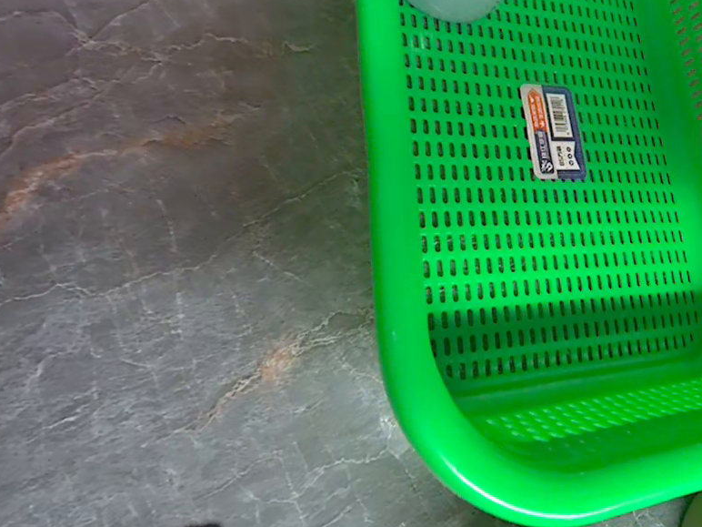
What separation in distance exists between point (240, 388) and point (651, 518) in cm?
21.3

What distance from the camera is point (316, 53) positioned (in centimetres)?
31.6

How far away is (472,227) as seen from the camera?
30.8 centimetres

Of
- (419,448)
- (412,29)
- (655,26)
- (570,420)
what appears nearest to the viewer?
(419,448)

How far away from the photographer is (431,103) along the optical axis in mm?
320

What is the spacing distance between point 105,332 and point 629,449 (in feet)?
0.666

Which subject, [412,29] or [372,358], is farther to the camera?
[412,29]

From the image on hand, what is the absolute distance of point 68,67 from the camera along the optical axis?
0.952 ft

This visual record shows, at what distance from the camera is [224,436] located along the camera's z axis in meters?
0.272

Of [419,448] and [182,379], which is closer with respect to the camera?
[419,448]

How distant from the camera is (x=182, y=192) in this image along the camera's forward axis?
0.289 m

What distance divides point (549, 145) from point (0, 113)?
0.248 metres

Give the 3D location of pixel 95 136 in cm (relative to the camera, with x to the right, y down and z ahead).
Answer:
(-9.9, -5.1, 28.7)

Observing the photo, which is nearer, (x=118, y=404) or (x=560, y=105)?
(x=118, y=404)

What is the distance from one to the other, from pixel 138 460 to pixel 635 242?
0.846 ft

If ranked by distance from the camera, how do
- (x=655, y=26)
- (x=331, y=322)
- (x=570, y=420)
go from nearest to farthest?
(x=570, y=420) < (x=331, y=322) < (x=655, y=26)

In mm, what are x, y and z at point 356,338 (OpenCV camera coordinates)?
(5, 31, 289)

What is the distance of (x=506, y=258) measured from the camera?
30.9 cm

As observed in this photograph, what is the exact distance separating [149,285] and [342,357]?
8.1cm

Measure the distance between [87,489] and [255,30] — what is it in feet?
0.630

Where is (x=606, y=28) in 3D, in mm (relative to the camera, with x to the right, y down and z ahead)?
(164, -143, 361)

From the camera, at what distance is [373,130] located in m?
0.203

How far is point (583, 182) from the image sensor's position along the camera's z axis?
1.085 ft
